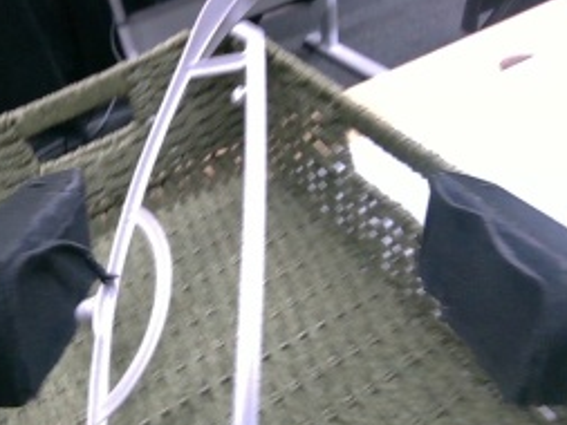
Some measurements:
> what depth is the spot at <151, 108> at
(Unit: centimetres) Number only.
35.7
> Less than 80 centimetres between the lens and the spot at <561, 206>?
yes
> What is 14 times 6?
It's 84
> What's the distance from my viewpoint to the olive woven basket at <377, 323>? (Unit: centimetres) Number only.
28.7
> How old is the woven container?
I can't tell its age from the photo.
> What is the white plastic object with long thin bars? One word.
Hanger
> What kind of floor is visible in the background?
Dark grey, carpet-like floor
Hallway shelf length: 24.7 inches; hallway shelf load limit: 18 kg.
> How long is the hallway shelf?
The hallway shelf is 24.7 inches long.
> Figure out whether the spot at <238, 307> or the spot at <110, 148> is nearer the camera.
spot at <238, 307>
